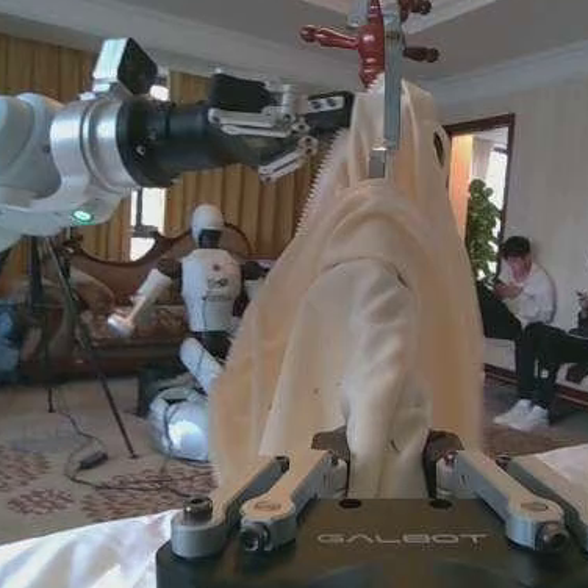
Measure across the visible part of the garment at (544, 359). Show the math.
True size ~ 44.9 cm
Endpoints: (517, 389), (568, 334)
Apparent size = sqrt((568 - 517)**2 + (389 - 334)**2) = 75 px
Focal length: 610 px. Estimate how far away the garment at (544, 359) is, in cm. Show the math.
Depth = focal length * true size / apparent size = 610 * 44.9 / 75 = 365.2 cm
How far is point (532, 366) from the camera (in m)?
3.661
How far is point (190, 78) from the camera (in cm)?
519.1
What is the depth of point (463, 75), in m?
5.242
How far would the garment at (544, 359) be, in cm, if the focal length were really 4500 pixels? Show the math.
Depth = focal length * true size / apparent size = 4500 * 44.9 / 75 = 2694.0 cm
